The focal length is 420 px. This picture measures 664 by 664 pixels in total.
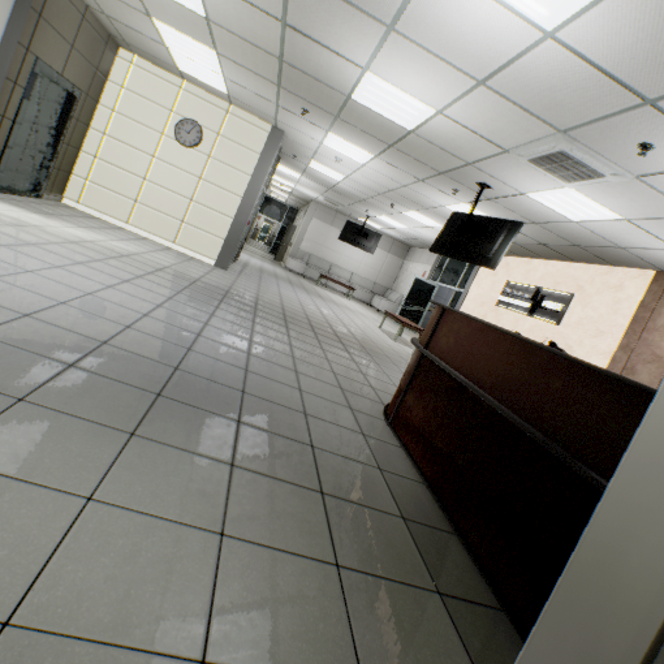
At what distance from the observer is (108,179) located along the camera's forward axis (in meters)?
8.51

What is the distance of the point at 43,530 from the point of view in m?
1.38

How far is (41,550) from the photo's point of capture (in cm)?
132

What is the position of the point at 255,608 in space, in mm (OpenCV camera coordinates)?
(-248, 902, 1446)

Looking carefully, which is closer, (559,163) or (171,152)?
(559,163)

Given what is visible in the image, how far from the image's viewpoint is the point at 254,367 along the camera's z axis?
3.77 meters

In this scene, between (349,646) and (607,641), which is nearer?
(607,641)

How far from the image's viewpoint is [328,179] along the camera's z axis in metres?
11.8

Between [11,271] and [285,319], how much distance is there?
377 centimetres

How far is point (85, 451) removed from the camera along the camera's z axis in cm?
181

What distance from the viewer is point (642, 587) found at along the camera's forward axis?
115 cm

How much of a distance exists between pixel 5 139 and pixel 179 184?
3.07 meters

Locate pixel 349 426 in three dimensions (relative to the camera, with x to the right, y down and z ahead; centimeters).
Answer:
(15, 74, 340)

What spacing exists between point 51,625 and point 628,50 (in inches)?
163

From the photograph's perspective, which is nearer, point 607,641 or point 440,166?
point 607,641

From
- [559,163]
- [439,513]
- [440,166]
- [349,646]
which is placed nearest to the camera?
[349,646]

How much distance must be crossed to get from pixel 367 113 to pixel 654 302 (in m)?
5.67

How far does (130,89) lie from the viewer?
8174 millimetres

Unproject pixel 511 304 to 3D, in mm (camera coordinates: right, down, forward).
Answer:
(4559, -747, 10457)

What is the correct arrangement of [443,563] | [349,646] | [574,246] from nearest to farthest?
[349,646] → [443,563] → [574,246]

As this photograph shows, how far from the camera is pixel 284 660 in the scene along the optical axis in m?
1.32

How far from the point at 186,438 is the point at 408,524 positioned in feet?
4.22

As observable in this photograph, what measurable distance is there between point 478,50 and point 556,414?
3.09 meters
